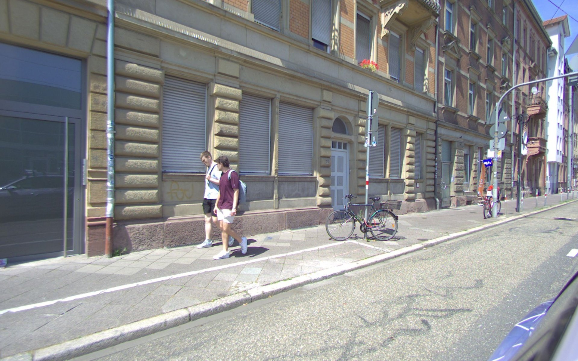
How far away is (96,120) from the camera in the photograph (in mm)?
5182

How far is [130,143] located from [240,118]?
2.63 metres

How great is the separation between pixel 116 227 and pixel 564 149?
4362 centimetres

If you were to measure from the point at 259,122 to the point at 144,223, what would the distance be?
3619mm

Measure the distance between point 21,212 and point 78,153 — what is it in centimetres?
120

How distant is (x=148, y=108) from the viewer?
5.68 meters

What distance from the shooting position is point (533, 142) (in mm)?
25052

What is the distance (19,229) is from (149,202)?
1.92m

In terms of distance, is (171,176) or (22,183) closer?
(22,183)

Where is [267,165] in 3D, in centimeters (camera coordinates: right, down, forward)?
(-48, -30, 790)

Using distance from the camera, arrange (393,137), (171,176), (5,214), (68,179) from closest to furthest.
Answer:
(5,214) < (68,179) < (171,176) < (393,137)

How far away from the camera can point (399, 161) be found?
1213 centimetres

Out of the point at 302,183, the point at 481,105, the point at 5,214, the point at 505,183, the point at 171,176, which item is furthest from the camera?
the point at 505,183

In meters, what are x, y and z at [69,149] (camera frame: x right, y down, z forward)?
(-3.73, -0.46, 5.17)

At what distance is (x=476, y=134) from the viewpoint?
56.3ft

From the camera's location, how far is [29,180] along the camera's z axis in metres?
4.84

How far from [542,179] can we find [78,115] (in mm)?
38517

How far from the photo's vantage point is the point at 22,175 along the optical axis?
4.77 meters

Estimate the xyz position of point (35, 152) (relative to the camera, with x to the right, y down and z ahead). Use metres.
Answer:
(-4.07, -0.38, 4.88)

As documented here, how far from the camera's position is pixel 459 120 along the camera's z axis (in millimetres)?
15561

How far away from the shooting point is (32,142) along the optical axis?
16.0ft

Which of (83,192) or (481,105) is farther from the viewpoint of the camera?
(481,105)

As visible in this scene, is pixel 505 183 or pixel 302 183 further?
pixel 505 183
